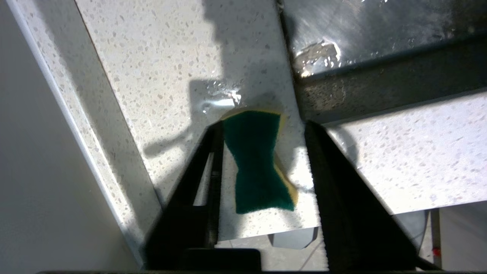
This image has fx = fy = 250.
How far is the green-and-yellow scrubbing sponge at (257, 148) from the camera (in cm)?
22.0
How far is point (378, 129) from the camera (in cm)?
20.5
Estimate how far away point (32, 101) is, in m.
0.164
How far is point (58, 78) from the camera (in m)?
0.178
